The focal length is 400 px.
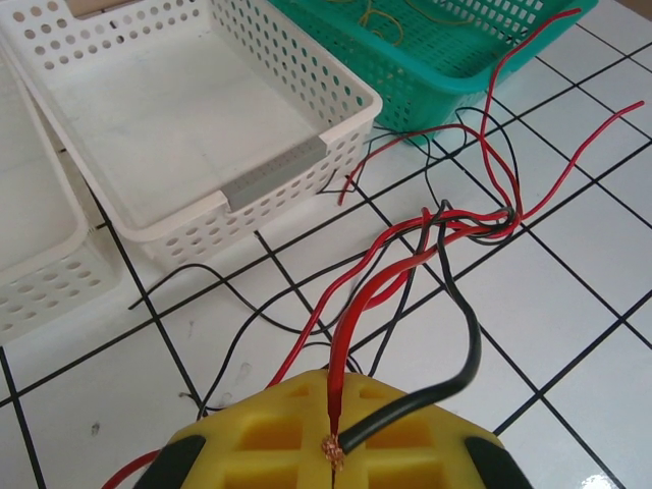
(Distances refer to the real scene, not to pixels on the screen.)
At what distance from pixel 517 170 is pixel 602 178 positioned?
0.276 ft

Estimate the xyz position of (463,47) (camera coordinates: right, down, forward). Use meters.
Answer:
(0.164, -0.235, 0.471)

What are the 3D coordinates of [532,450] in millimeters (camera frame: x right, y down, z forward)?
(138, 135, 265)

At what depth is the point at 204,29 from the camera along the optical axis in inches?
18.04

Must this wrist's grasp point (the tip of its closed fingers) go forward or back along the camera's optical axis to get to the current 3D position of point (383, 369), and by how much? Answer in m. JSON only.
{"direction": "forward", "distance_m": 0.194}

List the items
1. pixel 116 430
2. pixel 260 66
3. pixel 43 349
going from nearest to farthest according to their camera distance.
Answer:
pixel 116 430, pixel 43 349, pixel 260 66

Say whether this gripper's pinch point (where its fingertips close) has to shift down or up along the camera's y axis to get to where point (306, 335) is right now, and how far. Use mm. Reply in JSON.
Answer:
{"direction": "down", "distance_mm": 29}

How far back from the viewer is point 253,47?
416 mm

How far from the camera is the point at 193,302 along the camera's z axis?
30.6cm

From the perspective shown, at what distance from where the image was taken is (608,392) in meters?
0.285

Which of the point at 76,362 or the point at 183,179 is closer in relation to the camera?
the point at 76,362

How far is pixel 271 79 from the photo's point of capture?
1.376 ft

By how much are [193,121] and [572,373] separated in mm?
390

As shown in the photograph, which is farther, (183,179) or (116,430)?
(183,179)

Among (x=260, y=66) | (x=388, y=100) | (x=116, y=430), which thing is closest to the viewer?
(x=116, y=430)

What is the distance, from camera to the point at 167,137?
1.252 ft

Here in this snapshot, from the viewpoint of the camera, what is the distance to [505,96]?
1.436 feet

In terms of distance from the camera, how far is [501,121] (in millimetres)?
418

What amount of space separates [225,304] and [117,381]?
0.089 metres

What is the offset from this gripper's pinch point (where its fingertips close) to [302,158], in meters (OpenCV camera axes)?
(-0.016, -0.094, 0.179)

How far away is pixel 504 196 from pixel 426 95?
0.121m

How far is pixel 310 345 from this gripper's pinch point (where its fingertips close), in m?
0.203

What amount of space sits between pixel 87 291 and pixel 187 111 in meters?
0.205

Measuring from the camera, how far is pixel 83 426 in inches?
10.24

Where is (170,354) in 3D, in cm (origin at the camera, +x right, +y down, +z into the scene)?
(-10.9, 7.6, 28.5)

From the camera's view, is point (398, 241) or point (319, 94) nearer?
point (398, 241)

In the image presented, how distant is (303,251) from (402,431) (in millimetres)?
262
